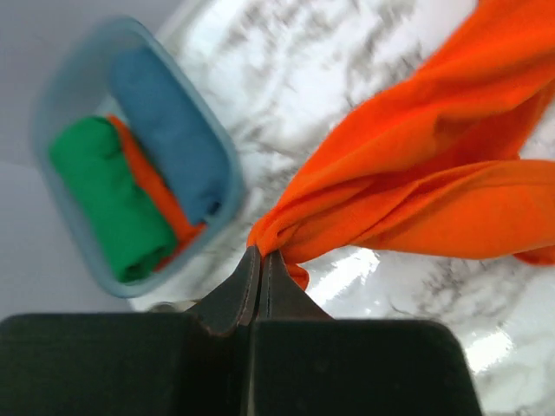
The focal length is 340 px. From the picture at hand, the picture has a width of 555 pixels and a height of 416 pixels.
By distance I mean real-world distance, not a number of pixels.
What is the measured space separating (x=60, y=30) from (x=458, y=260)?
57.4cm

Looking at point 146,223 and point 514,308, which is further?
point 146,223

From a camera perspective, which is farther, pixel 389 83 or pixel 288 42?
pixel 288 42

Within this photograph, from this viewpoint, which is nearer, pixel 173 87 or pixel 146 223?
pixel 146 223

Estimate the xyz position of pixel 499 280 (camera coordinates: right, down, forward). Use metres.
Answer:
(0.212, 0.066, 0.325)

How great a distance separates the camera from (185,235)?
43.6 cm

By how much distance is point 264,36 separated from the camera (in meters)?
0.462

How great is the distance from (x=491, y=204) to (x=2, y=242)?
1.862ft

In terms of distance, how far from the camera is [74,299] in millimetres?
479

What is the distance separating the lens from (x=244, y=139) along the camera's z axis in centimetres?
45.5

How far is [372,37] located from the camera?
15.82 inches

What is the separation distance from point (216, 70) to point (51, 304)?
1.289 feet

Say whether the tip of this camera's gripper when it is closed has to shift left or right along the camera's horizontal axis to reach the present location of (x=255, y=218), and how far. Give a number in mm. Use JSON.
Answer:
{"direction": "left", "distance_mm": 25}

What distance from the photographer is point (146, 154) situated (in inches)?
18.87

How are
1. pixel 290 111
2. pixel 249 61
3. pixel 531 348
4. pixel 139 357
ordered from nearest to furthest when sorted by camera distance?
1. pixel 139 357
2. pixel 531 348
3. pixel 290 111
4. pixel 249 61

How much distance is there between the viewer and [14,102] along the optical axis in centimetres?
49.2

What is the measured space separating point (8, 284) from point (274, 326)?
52.4cm

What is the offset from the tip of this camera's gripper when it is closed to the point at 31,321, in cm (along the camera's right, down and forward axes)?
(-1.8, -0.8, -11.6)

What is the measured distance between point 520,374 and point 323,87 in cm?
36.4

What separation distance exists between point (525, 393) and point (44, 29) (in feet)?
2.255

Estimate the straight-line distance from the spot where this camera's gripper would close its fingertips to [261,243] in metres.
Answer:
0.014

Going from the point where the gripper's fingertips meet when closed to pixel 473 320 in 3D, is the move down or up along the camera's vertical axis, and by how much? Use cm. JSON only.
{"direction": "down", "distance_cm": 8.7}

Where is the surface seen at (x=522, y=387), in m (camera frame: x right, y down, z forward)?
(0.224, 0.162, 0.310)

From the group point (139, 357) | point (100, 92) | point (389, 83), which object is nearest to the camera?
point (139, 357)

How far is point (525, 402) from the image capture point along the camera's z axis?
0.307 meters

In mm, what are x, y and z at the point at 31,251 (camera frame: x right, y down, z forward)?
(-354, 56, 479)

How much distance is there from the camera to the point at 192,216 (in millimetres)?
396
